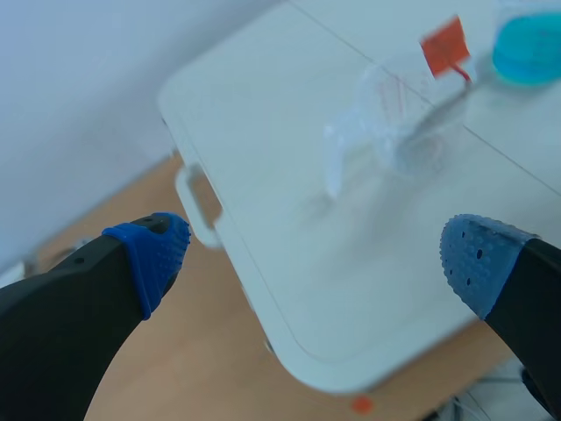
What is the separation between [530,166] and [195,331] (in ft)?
1.71

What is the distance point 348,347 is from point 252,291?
10.3 cm

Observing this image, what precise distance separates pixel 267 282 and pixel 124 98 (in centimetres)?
56.0

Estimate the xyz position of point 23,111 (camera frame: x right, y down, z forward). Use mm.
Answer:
(-473, -192, 619)

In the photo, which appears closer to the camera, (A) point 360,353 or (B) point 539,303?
(B) point 539,303

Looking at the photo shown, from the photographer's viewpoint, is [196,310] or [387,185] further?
[196,310]

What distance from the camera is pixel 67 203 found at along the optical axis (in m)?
0.79

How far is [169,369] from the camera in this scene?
56.2cm

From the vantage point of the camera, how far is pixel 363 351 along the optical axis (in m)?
0.28

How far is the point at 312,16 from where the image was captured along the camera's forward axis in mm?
519

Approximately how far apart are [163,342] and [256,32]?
1.766 feet

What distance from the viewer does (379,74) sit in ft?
1.36

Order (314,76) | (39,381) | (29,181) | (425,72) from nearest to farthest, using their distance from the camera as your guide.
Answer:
1. (39,381)
2. (425,72)
3. (314,76)
4. (29,181)

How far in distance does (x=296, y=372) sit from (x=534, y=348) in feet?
0.76

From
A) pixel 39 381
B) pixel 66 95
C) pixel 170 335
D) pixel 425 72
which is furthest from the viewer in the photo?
pixel 66 95

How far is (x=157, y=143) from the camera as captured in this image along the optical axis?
31.31 inches

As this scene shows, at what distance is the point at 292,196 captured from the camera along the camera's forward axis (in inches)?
14.67

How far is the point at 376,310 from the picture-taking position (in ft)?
0.95

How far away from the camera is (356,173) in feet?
1.18

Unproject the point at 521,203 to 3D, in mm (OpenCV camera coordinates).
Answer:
(201, -11, 289)

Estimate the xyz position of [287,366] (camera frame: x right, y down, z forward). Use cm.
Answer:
(0.4, 12.4, 28.7)

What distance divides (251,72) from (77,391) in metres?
0.50

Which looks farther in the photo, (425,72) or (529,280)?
(425,72)
